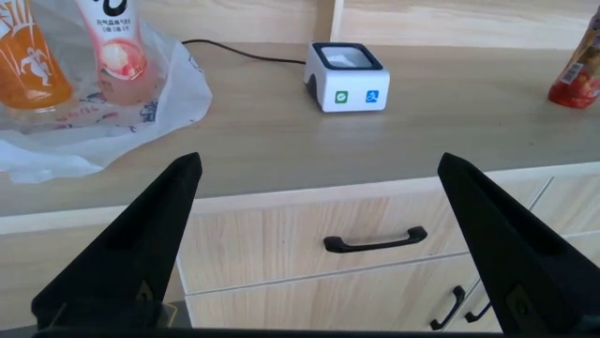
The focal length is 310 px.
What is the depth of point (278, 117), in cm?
40.3
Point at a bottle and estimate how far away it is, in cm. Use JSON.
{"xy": [127, 73], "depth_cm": 37.3}
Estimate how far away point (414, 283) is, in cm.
46.0
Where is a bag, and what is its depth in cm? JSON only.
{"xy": [67, 146], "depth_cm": 26.8}
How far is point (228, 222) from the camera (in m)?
0.30
